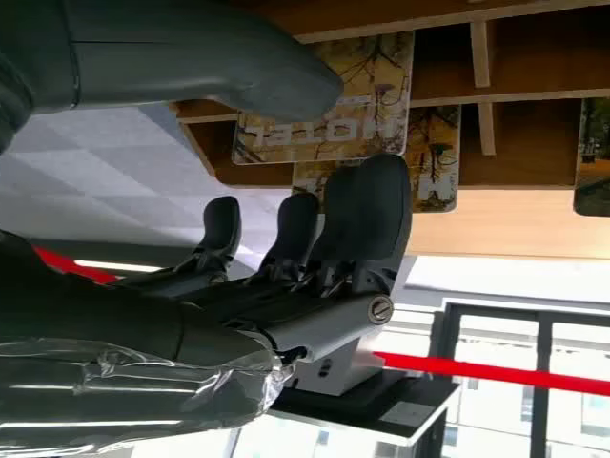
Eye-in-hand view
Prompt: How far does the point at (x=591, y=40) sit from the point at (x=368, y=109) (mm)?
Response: About 71 mm apart.

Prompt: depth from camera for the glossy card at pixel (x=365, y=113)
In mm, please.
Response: It's roughly 131 mm from the lens.

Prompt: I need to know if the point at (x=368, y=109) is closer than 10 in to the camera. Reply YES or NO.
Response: YES

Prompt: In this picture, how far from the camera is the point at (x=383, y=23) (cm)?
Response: Estimated at 11 cm.

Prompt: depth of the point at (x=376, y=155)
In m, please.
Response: About 0.13 m.

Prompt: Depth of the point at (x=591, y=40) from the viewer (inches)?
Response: Roughly 5 in from the viewpoint.

